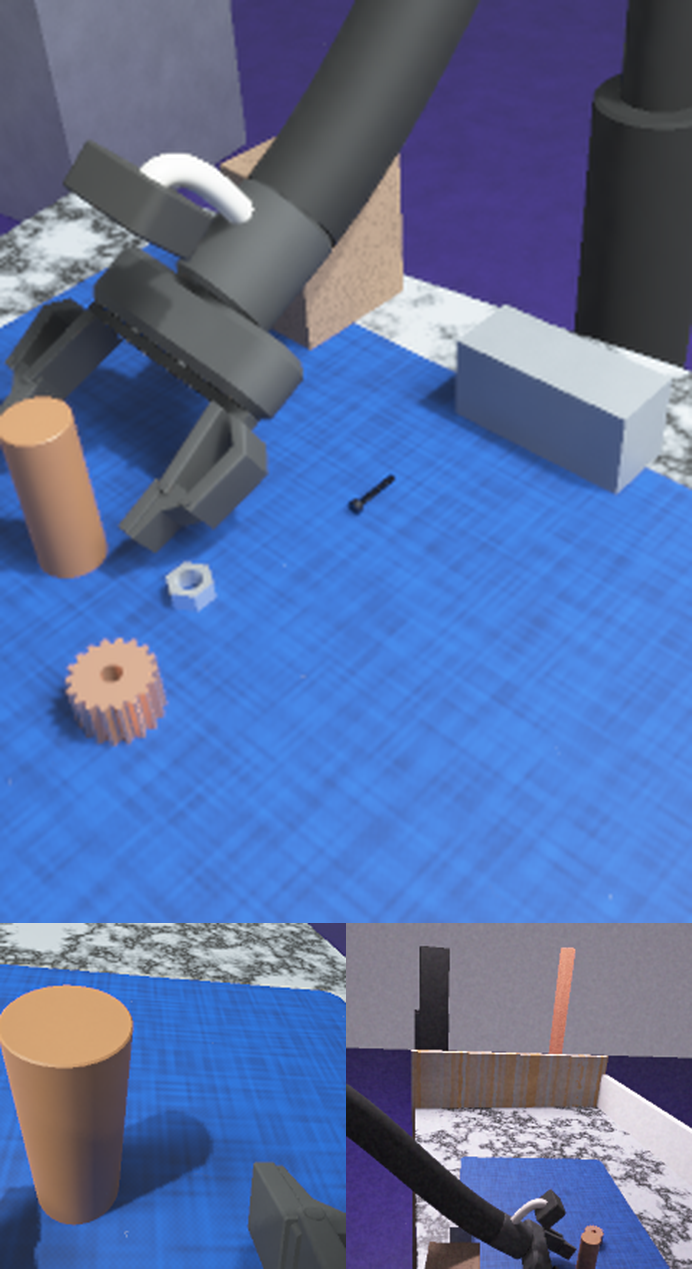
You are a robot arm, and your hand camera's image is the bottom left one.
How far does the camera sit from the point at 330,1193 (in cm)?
16.2

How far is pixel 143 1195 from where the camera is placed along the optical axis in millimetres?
147

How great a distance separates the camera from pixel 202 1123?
0.18 meters

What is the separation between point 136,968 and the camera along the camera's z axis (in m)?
0.27

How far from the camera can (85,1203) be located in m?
0.12

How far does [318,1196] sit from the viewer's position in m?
0.16

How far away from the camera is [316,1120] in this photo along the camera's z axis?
0.19 metres

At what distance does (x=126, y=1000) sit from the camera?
9.27 inches

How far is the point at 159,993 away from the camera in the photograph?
247mm
